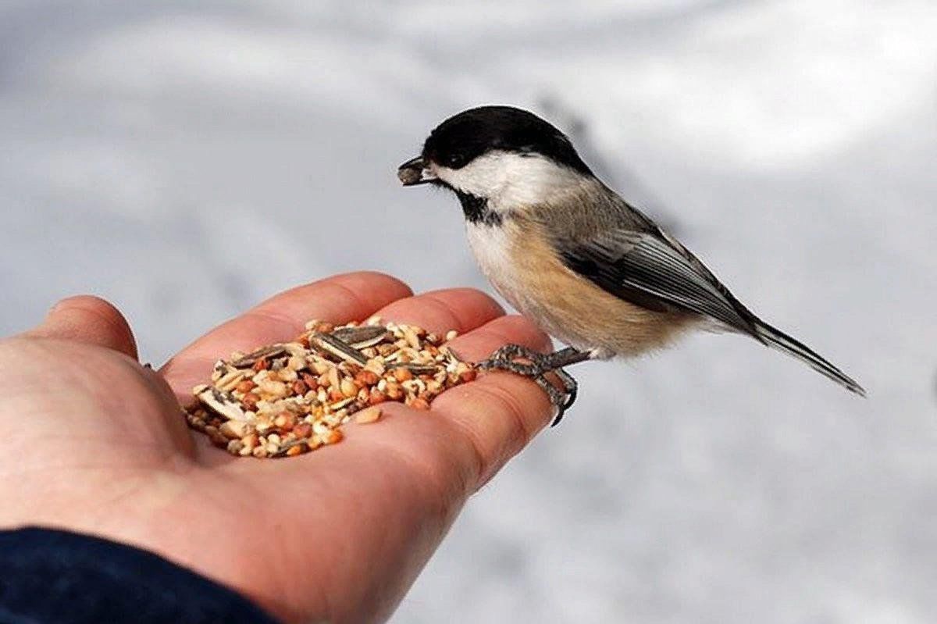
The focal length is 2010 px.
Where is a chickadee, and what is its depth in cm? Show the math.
Pixel: (577, 252)
Edges: (427, 140), (862, 394)
Apparent size = √((862 − 427)² + (394 − 140)²) = 504 px
Actual size ≈ 12.2 cm
Distance = focal length × actual size / apparent size = 2010 × 12.2 / 504 = 48.7 cm
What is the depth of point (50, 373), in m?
0.39
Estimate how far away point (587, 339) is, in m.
0.49
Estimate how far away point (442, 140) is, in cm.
47.7
